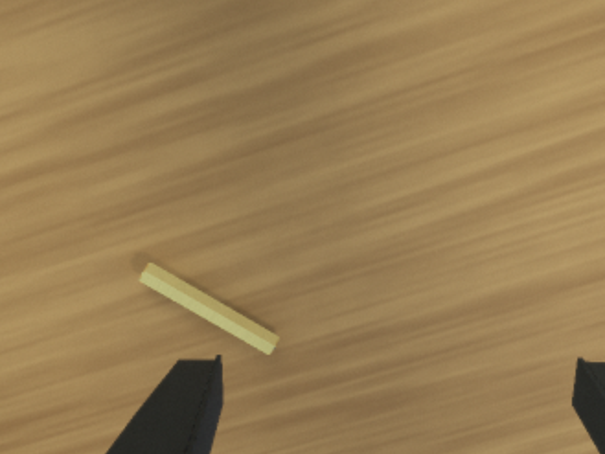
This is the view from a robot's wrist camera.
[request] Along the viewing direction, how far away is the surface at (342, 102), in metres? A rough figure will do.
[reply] I'd say 0.20 metres.
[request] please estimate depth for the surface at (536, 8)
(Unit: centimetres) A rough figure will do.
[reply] 19 centimetres or so.
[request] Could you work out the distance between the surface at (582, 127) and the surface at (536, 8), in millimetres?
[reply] Around 38 millimetres.
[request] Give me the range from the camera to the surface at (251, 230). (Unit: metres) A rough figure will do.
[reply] About 0.21 metres from the camera.
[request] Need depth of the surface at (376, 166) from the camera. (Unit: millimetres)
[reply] The surface at (376, 166) sits about 205 millimetres away.
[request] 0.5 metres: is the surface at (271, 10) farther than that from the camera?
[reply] No.
